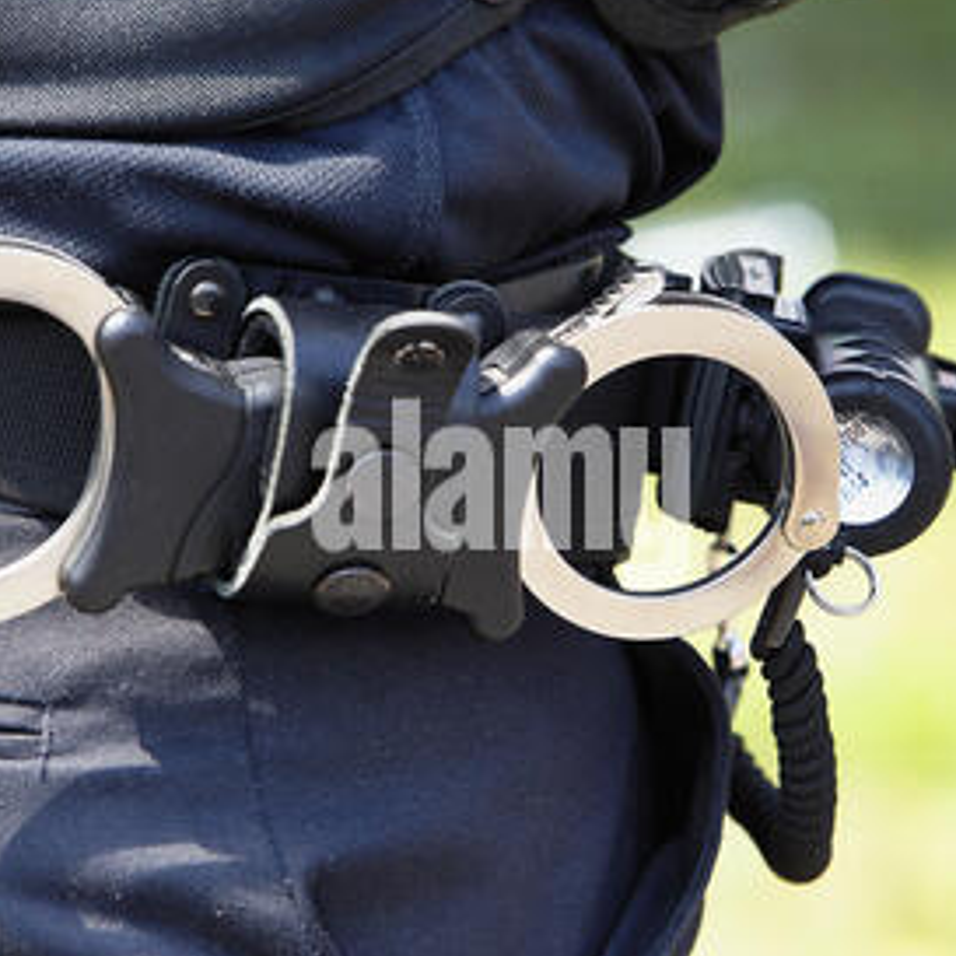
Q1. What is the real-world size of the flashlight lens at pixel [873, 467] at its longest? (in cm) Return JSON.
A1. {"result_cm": 2.6}

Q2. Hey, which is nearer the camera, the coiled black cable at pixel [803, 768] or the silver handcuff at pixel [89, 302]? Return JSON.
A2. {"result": "silver handcuff"}

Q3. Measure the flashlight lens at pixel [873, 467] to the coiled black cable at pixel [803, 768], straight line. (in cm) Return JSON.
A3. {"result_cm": 8.6}

